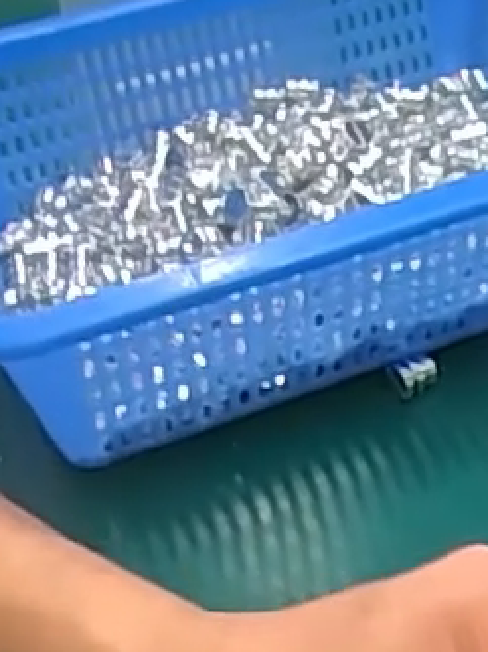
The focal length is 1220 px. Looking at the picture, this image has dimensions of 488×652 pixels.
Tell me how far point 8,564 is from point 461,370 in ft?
0.649

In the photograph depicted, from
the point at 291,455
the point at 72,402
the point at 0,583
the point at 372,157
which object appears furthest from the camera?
the point at 372,157

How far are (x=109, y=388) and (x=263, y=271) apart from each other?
70 millimetres

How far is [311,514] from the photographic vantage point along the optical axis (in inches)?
17.75

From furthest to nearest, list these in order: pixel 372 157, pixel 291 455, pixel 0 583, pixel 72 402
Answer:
pixel 372 157 > pixel 291 455 > pixel 72 402 > pixel 0 583

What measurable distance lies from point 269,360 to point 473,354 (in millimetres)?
85

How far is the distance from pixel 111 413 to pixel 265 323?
2.37 inches

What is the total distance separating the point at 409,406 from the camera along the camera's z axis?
1.486 ft

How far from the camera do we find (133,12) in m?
0.535

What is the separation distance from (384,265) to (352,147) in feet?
0.316

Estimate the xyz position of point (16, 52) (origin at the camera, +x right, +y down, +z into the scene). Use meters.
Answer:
(-0.100, -0.119, 0.526)

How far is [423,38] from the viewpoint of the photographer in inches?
23.00

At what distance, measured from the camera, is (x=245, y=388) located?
438mm

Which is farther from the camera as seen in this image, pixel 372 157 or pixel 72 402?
pixel 372 157

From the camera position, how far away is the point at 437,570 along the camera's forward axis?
0.921ft

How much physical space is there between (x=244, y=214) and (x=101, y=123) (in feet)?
0.393

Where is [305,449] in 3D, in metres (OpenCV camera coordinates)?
(0.023, 0.045, 0.452)

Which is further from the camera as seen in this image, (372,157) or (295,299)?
(372,157)

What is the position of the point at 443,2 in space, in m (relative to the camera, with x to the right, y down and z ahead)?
(0.096, -0.155, 0.568)

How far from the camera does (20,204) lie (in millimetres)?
549

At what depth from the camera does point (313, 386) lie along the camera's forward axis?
0.452 m

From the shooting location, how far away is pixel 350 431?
451 millimetres
